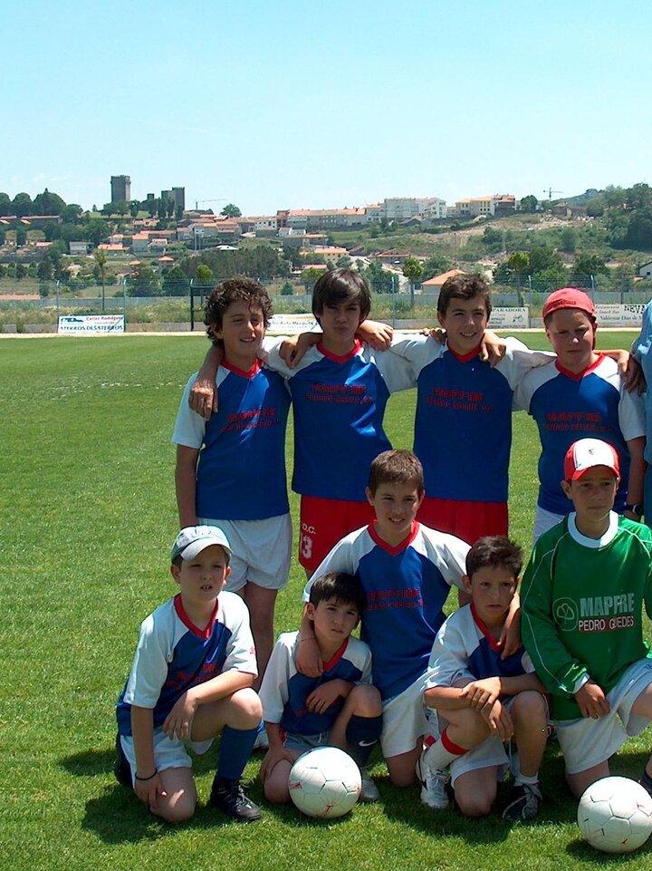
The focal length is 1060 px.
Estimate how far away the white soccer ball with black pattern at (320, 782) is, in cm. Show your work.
Edges: (288, 782), (362, 782)
True size ≈ 28.4 cm
Apparent size = 362 − 288 = 74 px
Distance from the camera = focal length × true size / apparent size = 1060 × 28.4 / 74 = 406.8 cm
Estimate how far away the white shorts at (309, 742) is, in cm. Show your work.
Edges: (283, 744), (328, 743)
True size ≈ 19.6 cm
Apparent size = √((328 − 283)² + (744 − 743)²) = 45 px
Distance from the camera = focal length × true size / apparent size = 1060 × 19.6 / 45 = 461.7 cm
